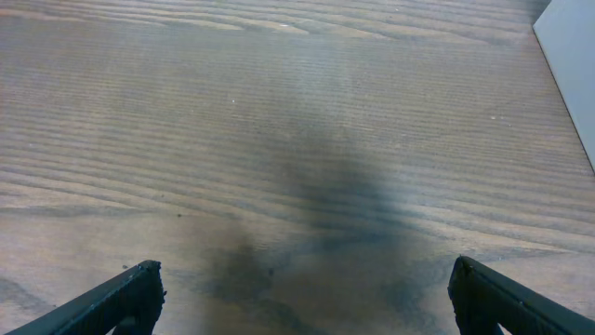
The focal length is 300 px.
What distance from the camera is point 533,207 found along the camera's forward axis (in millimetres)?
191

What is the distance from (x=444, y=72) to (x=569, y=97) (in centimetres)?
9.1

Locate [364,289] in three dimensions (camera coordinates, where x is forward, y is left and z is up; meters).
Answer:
(0.170, -0.037, -0.068)

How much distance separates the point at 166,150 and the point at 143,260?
0.08m

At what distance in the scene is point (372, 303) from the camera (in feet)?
0.55

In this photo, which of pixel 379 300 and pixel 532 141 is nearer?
pixel 379 300

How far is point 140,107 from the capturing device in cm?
23.5

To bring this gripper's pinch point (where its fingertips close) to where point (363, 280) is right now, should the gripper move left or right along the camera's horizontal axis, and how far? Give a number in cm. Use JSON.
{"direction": "right", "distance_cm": 3.8}

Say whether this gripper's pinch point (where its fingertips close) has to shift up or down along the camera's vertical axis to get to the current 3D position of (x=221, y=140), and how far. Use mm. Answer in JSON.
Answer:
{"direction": "up", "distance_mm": 54}

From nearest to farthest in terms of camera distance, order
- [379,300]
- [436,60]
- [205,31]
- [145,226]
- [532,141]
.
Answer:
[379,300], [145,226], [532,141], [436,60], [205,31]

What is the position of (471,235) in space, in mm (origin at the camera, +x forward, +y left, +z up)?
(183, -105, -41)

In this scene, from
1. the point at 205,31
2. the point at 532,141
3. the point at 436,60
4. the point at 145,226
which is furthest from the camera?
the point at 205,31

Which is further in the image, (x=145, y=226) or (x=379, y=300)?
(x=145, y=226)

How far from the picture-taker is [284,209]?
7.61 inches

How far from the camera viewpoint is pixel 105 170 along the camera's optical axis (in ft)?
0.69

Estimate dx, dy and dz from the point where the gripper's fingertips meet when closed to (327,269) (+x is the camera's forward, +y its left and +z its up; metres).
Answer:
(0.080, -0.017, -0.025)

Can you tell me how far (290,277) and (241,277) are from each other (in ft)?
0.09

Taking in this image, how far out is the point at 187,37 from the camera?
0.27 m

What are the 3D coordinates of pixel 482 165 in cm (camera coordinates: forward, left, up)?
(20.6, -12.5, 0.2)

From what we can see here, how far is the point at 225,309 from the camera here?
0.545 ft

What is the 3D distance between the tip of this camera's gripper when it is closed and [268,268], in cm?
8.7

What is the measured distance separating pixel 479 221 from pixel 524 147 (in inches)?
2.86

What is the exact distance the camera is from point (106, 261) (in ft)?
0.59

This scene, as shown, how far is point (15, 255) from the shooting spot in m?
0.18

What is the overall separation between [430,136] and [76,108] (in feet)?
0.90

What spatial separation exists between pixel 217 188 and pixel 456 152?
0.17m

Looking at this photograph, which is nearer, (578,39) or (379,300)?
(379,300)
